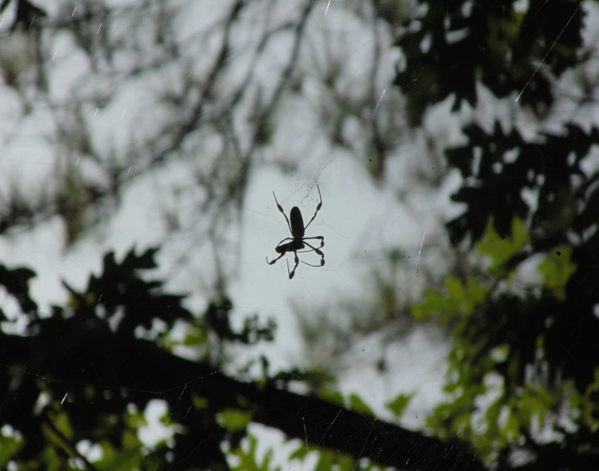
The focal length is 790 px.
Measure the width of the leaf at pixel (503,244) from the image. 0.2 ft.
